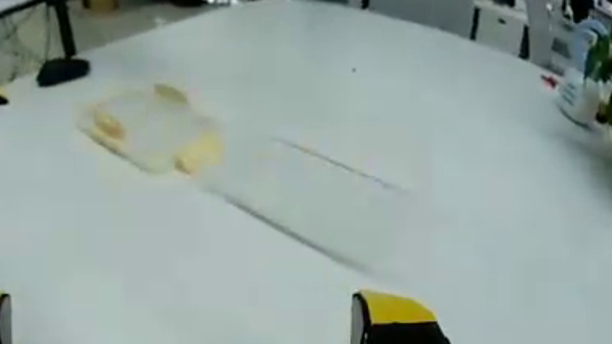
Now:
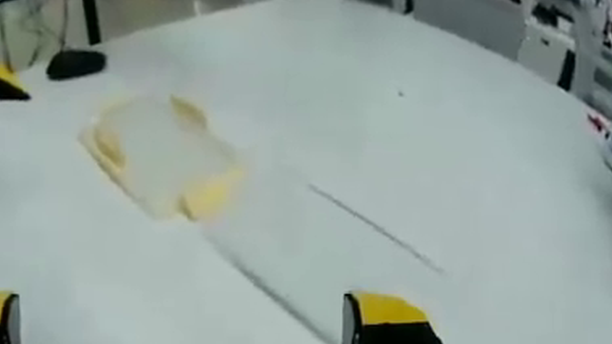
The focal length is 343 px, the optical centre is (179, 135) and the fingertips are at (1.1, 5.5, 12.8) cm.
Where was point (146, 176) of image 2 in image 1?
[142, 146]
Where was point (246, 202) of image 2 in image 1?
[232, 157]
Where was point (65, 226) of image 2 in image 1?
[77, 192]
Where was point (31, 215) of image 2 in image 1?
[44, 188]
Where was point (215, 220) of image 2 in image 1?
[208, 172]
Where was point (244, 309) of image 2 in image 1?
[243, 233]
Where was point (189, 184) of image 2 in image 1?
[182, 148]
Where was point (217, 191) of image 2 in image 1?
[207, 151]
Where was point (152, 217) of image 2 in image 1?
[151, 174]
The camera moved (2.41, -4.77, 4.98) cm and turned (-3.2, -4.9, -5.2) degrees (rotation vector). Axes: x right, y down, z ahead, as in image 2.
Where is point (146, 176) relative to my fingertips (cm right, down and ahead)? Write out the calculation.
Match in image 1: (142, 146)
Lens distortion: small
Corrected for the turn = (142, 146) rotated by (3.2, 4.9, 5.2) degrees = (171, 125)
Disparity in y = 125 - 176 = -51 px
Pixels from centre = 125 - 135 = -10 px
Depth = (focal length · move down - pixels from centre · move ahead) / disparity = (343 · (-4.77) - (-10) · 4.98) / (-51) = (-1636.11 - (-49.8)) / (-51) = -1586.31 / (-51) = 31.1 cm
Right of the camera = (x - centre x) · depth / focal length = (146 - 179) · 31.1 / 343 = -3.0 cm
Down from the camera = (y - centre y) · depth / focal length = (176 - 135) · 31.1 / 343 = 3.7 cm
Offset = (right, down, depth) - fingertips = (-3.0, 3.7, 31.1) - (1.1, 5.5, 12.8) = (-4.1, -1.8, 18.3) cm
If I closed now, would that point be between the fingertips? no
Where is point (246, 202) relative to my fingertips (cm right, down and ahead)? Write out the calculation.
Match in image 1: (232, 157)
Lens distortion: small
Corrected for the turn = (232, 157) rotated by (3.2, 4.9, 5.2) degrees = (261, 144)
Disparity in y = 144 - 202 = -58 px
Pixels from centre = 144 - 135 = 9 px
Depth = (focal length · move down - pixels from centre · move ahead) / disparity = (343 · (-4.77) - 9 · 4.98) / (-58) = (-1636.11 - 44.82) / (-58) = -1680.93 / (-58) = 29.0 cm
Right of the camera ≈ 5.8 cm
Down from the camera ≈ 5.8 cm
Offset = (right, down, depth) - fingertips = (5.8, 5.8, 29.0) - (1.1, 5.5, 12.8) = (4.7, 0.3, 16.2) cm
If I closed now, would that point be between the fingertips? no
